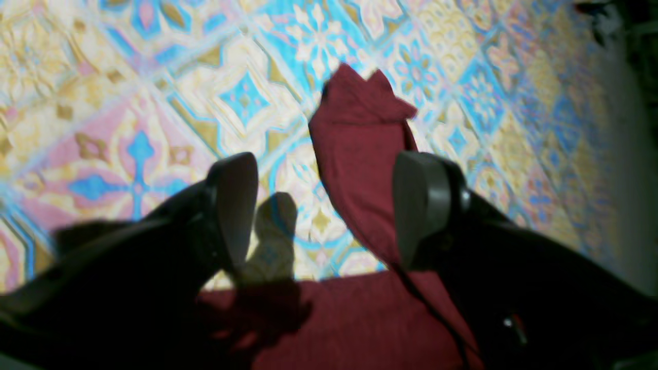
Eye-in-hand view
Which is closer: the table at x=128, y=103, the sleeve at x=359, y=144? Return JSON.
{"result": "table"}
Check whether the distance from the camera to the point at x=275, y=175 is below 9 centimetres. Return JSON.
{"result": false}
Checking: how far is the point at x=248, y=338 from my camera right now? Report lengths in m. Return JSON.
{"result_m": 0.184}
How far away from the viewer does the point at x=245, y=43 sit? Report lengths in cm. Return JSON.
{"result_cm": 20.8}
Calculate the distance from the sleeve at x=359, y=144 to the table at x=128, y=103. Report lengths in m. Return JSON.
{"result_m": 0.171}
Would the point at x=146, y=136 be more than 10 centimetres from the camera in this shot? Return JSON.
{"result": true}
